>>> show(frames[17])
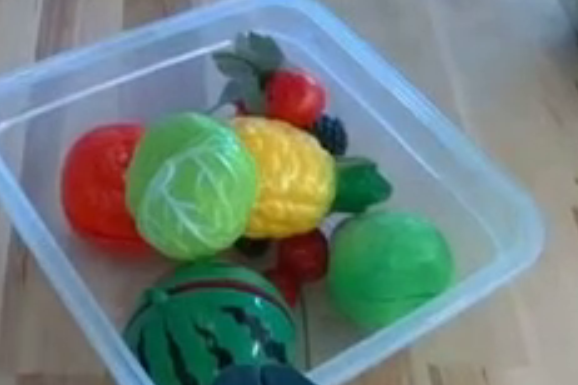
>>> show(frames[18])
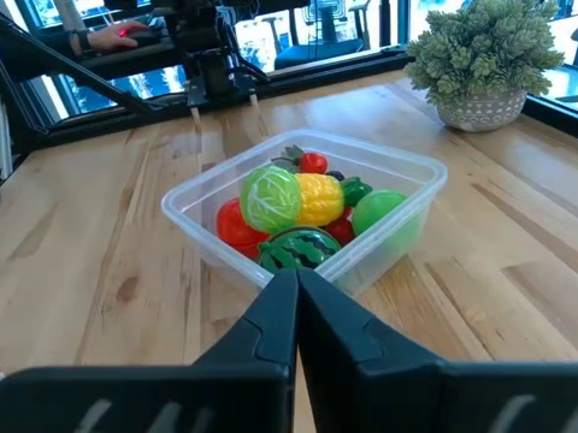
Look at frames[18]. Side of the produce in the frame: right.
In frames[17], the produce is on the left.
